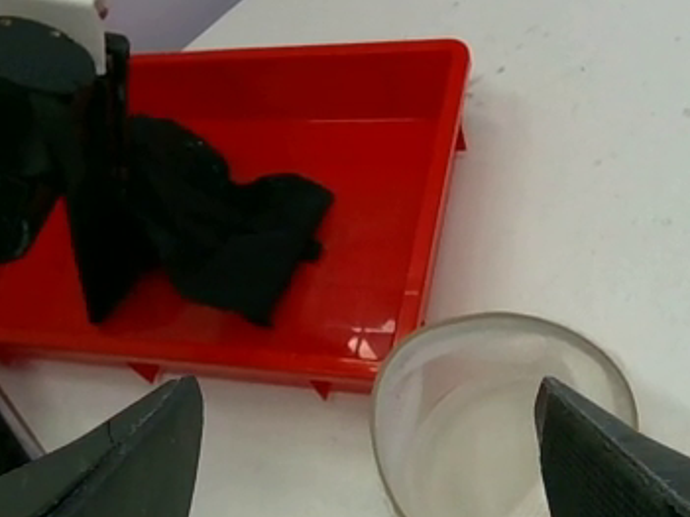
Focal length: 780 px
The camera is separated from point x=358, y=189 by 65.2 centimeters.
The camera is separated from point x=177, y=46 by 86.7 centimeters.
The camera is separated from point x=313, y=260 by 62.7 centimeters.
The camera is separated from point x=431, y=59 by 61.3 centimeters.
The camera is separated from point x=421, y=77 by 63.0 centimeters.
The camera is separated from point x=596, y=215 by 57.9 centimeters.
